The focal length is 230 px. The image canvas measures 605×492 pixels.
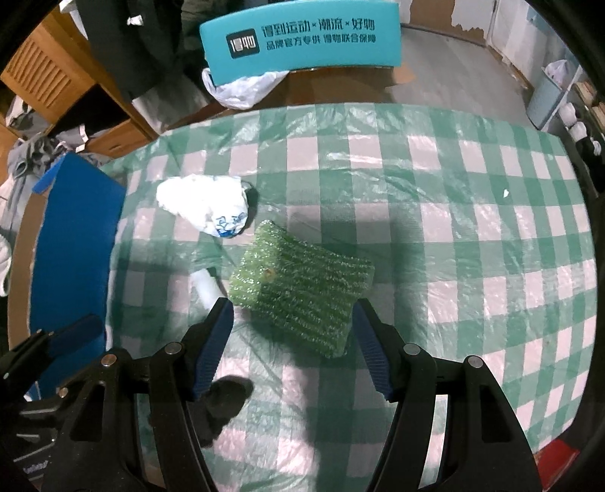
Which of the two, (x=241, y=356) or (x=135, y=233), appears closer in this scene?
(x=241, y=356)

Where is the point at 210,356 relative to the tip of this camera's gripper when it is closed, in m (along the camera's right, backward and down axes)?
(-0.034, 0.048, 0.008)

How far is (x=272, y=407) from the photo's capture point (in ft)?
0.533

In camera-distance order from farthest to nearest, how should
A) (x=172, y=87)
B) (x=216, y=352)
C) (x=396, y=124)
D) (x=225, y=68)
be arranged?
1. (x=172, y=87)
2. (x=225, y=68)
3. (x=396, y=124)
4. (x=216, y=352)

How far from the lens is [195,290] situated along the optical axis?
200 mm

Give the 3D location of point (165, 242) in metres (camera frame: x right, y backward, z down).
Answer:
(-0.129, -0.212, -0.003)

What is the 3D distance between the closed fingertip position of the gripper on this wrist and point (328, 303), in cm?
5.4

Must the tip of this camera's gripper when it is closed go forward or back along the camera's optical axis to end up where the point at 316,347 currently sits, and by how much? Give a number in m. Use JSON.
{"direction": "forward", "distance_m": 0.036}

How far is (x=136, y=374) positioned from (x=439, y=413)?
219mm

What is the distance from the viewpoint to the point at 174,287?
0.201 metres

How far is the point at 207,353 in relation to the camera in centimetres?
7.9

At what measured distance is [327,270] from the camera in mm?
185

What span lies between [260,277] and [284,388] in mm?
97

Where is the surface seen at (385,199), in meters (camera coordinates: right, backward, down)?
(0.082, -0.193, -0.040)

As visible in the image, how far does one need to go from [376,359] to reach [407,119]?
0.219 m

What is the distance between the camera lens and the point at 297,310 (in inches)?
6.78

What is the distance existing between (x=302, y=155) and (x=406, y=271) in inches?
5.59

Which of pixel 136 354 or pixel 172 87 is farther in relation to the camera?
pixel 172 87

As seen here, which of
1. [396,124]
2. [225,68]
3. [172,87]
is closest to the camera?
[396,124]

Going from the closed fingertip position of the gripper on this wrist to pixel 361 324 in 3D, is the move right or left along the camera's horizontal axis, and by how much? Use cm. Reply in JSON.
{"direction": "right", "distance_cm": 3.2}

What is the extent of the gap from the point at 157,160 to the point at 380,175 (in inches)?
9.86

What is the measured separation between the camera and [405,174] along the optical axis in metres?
0.191

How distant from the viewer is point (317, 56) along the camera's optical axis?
303 millimetres

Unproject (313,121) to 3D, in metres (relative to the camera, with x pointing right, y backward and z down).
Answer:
(0.020, -0.211, -0.124)

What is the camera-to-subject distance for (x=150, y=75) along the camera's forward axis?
36.2 centimetres

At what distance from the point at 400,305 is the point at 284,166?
16.3 cm
